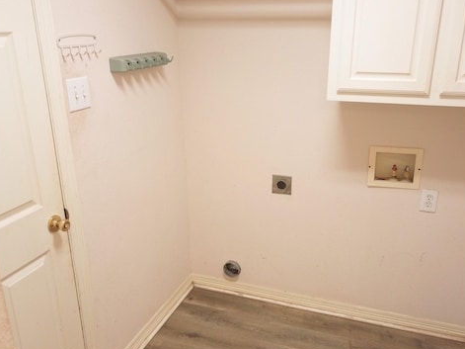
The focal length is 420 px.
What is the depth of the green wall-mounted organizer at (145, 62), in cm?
191.9
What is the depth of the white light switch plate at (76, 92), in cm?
166.4
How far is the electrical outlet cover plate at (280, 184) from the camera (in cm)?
246.9
